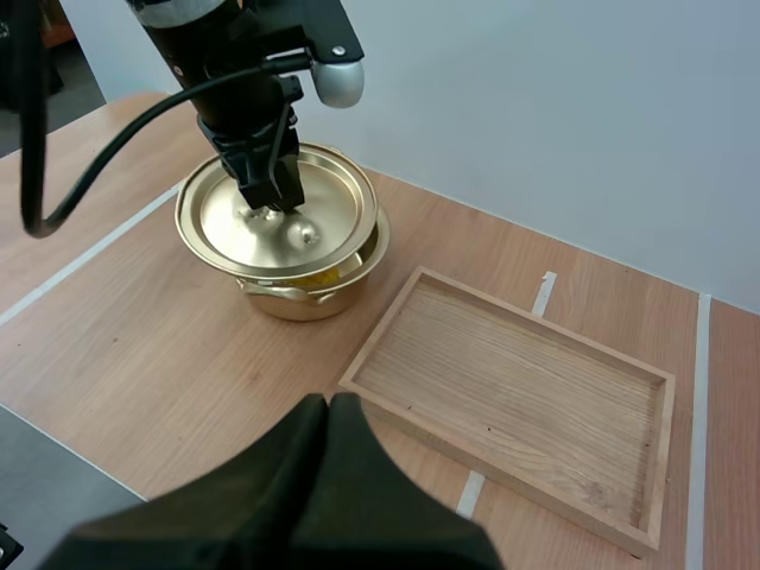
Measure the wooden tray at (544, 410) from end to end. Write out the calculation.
Real size: about 25.9 cm
Edge pixels: (381, 320), (665, 471)
Size in pixels = sqrt((665 - 381)^2 + (471 - 320)^2) = 322 px
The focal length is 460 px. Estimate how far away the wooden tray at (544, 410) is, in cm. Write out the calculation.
Distance = focal length * real size / size in pixels = 460 * 25.9 / 322 = 37.0 cm
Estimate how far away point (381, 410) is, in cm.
37.6
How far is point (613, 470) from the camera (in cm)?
36.8
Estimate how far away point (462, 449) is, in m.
0.355
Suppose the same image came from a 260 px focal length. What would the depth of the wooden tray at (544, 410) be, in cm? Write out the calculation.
Distance = focal length * real size / size in pixels = 260 * 25.9 / 322 = 20.9 cm
